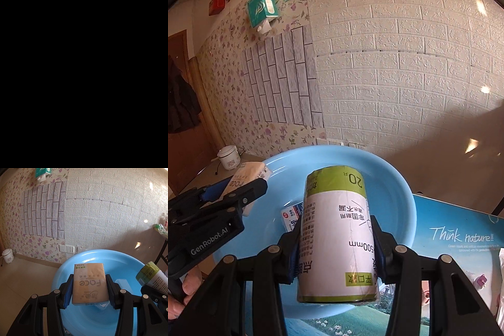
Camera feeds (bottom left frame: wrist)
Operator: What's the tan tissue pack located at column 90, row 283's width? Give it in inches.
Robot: 1.7
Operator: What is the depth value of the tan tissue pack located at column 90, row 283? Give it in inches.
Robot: 3.9
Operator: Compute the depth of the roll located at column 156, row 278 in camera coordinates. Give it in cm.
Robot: 8.9
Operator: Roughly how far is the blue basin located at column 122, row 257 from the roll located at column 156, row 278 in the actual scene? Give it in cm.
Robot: 15.8
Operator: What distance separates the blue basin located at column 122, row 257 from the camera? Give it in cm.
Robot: 24.5
